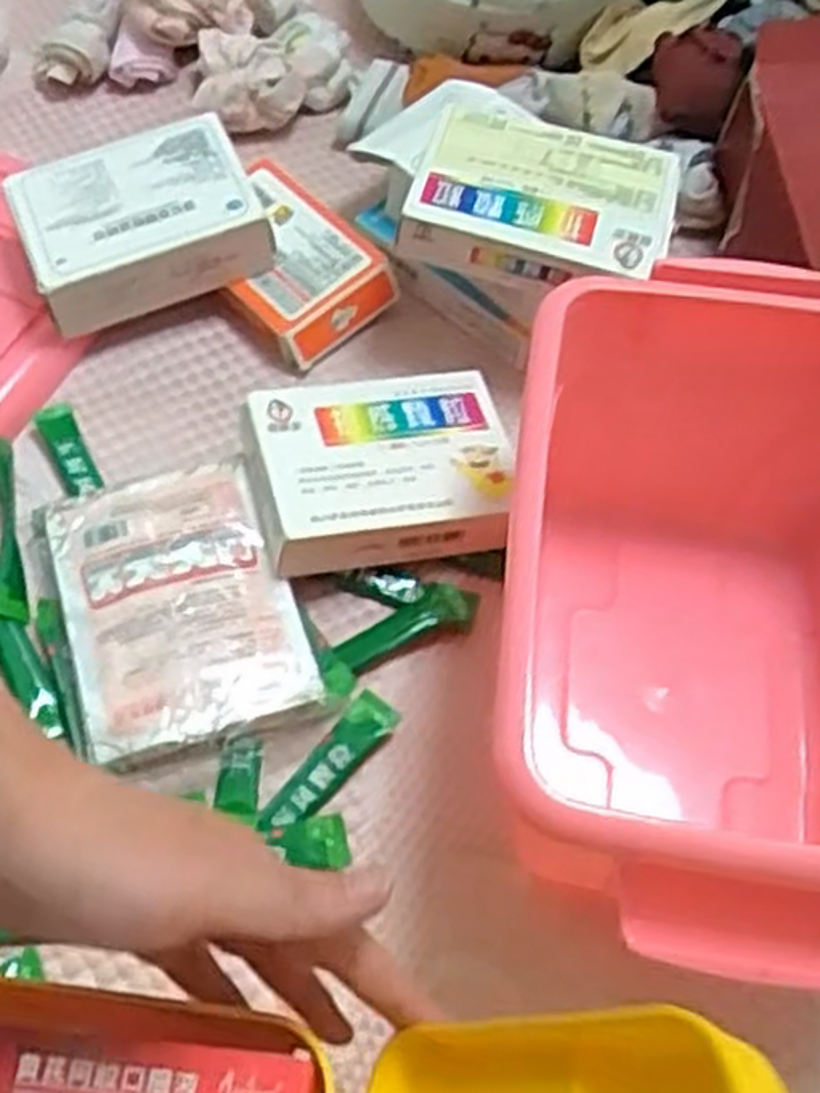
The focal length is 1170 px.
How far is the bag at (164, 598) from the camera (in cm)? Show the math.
Opposite edges: (136, 481), (210, 746)
Physical size ≈ 14.3 cm
Size in the image = √((210 - 136)² + (746 - 481)²) = 275 px
Distance = focal length · physical size / size in the image = 1170 · 14.3 / 275 = 60.8 cm
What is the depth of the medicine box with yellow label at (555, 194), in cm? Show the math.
Opposite edges: (412, 177), (671, 240)
Physical size ≈ 14.8 cm
Size in the image = √((671 - 412)² + (240 - 177)²) = 267 px
Distance = focal length · physical size / size in the image = 1170 · 14.8 / 267 = 64.9 cm
